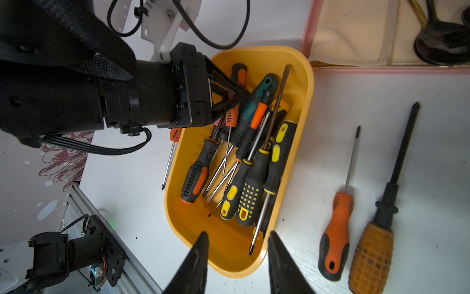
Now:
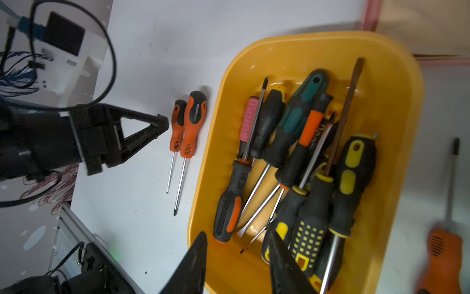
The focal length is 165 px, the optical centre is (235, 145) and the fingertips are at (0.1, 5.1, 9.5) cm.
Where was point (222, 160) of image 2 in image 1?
[197, 140]
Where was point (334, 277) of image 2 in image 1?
[265, 224]
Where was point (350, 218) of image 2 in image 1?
[277, 180]
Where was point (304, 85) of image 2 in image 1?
[259, 84]
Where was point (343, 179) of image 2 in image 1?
[273, 151]
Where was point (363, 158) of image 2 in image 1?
[286, 136]
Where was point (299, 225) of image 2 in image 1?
[243, 186]
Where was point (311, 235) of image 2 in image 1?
[251, 192]
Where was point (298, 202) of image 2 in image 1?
[245, 170]
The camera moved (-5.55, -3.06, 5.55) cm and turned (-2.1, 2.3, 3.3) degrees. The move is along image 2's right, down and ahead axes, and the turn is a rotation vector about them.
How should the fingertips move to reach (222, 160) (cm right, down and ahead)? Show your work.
Same point in image 1: (197, 140)
Lens distortion: small
With the camera's turn undone = (197, 140) rotated by (2.1, -2.3, -3.3) degrees = (189, 136)
Disparity in x = 189 − 222 = -33 px
Pixels from centre = 189 − 235 = -46 px
Depth = (focal length × move right − pixels from centre × move ahead) ÷ disparity = (165 × (-5.55) − (-46) × 5.55) ÷ (-33) = (-915.75 − (-255.3)) ÷ (-33) = -660.45 ÷ (-33) = 20.0 cm
Right of the camera ≈ -1.5 cm
Down from the camera ≈ 1.6 cm
From the fingertips = (right, down, depth) − fingertips = (-1.5, 1.6, 20.0) − (0.1, 5.1, 9.5) = (-1.6, -3.5, 10.5) cm
Between the fingers? no
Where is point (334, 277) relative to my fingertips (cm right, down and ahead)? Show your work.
Same point in image 1: (265, 224)
Lens distortion: small
With the camera's turn undone = (265, 224) rotated by (2.1, -2.3, -3.3) degrees = (262, 215)
Disparity in x = 262 − 334 = -72 px
Pixels from centre = 262 − 235 = 27 px
Depth = (focal length × move right − pixels from centre × move ahead) ÷ disparity = (165 × (-5.55) − 27 × 5.55) ÷ (-72) = (-915.75 − 149.85) ÷ (-72) = -1065.6 ÷ (-72) = 14.8 cm
Right of the camera ≈ 8.9 cm
Down from the camera ≈ 11.0 cm
From the fingertips = (right, down, depth) − fingertips = (8.9, 11.0, 14.8) − (0.1, 5.1, 9.5) = (8.8, 5.9, 5.3) cm
Between the fingers? no
